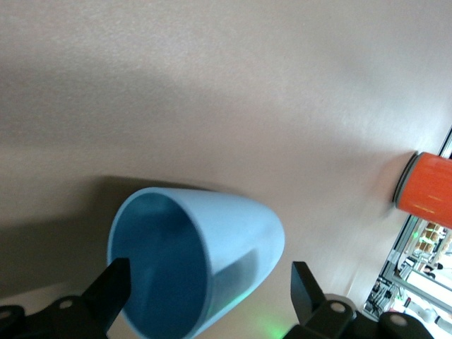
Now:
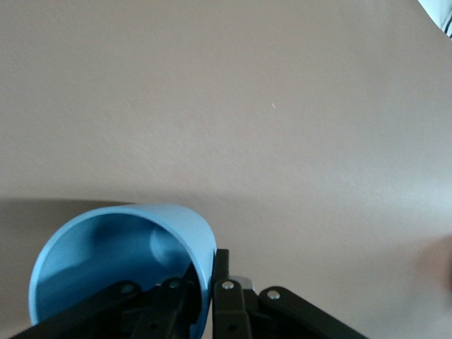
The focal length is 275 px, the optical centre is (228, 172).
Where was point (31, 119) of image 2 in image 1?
out of view
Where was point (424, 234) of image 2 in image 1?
[394, 145]
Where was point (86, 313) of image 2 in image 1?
on the gripper
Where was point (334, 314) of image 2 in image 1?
[307, 210]
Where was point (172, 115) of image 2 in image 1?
out of view
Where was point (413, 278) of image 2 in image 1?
[372, 185]
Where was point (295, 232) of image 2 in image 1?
[297, 111]
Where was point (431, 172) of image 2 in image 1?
[422, 82]
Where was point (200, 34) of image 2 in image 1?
out of view
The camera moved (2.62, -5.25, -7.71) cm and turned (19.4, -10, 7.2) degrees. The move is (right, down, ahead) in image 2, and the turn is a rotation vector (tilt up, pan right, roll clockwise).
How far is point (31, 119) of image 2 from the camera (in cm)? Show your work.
Match in image 1: out of view, so can't triangulate
Depth by eye ≈ 16.7 cm
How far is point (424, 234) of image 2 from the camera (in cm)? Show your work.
Match in image 1: (394, 145)
Lens distortion: small
Corrected for the turn = (394, 145) rotated by (-19.4, 10, -7.2) degrees = (471, 215)
Parallax in x = 471 − 424 = 47 px
Pixels from centre = 471 − 228 = 243 px
Depth = (focal length × move right − pixels from centre × move ahead) / parallax = (275 × 2.62 − 243 × (-7.71)) / 47 = (720.5 − (-1873.53)) / 47 = 2594.03 / 47 = 55.2 cm
